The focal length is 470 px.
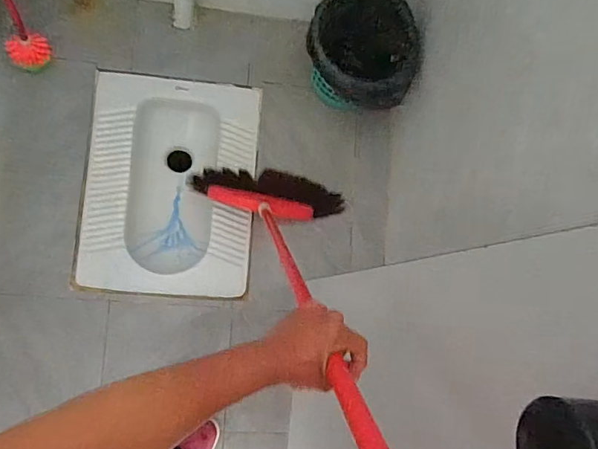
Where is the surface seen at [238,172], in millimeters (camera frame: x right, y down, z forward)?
(-167, -143, 1298)

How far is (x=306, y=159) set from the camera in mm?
1313

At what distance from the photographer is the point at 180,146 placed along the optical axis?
1.457 meters

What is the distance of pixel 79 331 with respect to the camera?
1.199 metres

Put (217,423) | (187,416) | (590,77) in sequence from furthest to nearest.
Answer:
(217,423)
(590,77)
(187,416)

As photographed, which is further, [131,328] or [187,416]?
[131,328]

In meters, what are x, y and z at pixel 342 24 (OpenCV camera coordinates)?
(0.104, -0.493, 1.199)

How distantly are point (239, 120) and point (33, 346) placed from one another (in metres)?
0.816

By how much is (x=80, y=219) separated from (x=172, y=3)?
0.621 metres

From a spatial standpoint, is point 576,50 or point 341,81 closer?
point 576,50

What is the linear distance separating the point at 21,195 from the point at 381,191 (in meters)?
0.963

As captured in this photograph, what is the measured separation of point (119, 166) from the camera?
1242 mm

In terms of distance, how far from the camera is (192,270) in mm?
1272

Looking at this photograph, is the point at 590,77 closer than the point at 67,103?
Yes

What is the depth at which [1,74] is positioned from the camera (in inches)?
46.05

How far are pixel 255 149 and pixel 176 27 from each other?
396mm

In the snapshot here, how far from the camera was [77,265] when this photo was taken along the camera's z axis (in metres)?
1.203

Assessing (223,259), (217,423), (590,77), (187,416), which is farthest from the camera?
(223,259)

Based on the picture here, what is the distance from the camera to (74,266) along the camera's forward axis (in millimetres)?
1203

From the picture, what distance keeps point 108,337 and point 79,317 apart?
0.298 ft

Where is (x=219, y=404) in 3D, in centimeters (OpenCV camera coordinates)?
(-7.0, 15.8, 40.3)

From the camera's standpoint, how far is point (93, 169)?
123.0cm

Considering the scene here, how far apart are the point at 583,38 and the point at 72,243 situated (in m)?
1.164
